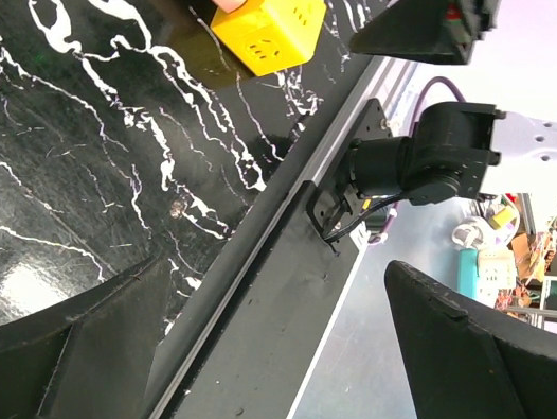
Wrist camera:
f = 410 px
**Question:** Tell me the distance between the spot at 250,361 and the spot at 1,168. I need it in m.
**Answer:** About 0.23 meters.

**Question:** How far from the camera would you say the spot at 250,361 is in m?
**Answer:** About 0.34 meters.

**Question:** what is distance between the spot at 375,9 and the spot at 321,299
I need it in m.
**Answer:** About 0.38 meters.

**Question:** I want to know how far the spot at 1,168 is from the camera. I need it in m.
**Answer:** About 0.21 meters.

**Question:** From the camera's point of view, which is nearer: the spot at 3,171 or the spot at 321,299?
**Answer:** The spot at 3,171.

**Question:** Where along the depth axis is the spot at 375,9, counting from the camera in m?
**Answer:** About 0.53 meters.

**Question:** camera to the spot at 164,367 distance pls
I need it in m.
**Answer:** About 0.29 meters.

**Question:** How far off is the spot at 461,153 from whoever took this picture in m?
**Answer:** About 0.36 meters.

